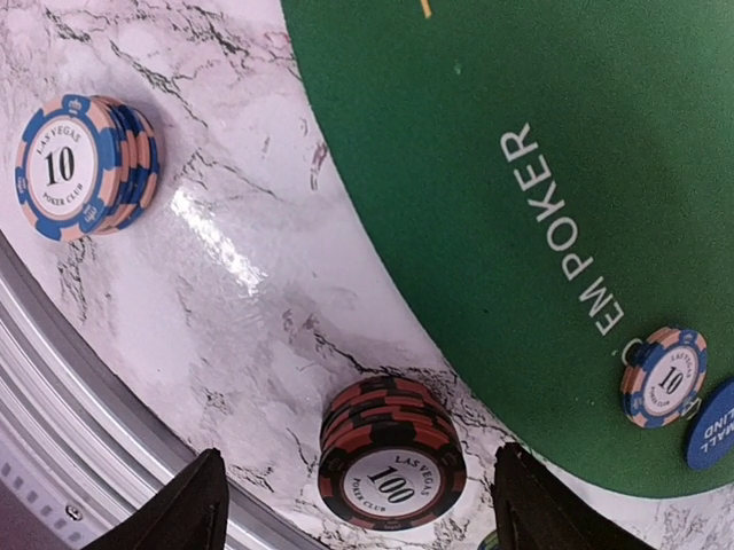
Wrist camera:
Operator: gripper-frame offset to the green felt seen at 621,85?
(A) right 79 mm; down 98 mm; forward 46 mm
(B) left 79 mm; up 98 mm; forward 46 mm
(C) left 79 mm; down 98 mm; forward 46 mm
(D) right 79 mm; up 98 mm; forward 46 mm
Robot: (D)
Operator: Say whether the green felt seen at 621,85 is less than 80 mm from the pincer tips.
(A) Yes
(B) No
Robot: (B)
